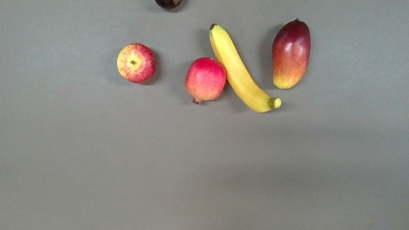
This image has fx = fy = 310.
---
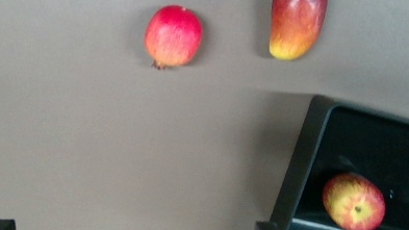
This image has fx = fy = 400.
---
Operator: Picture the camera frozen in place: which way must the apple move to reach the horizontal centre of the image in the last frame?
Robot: Left.
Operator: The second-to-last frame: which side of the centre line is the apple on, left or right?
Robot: Left.
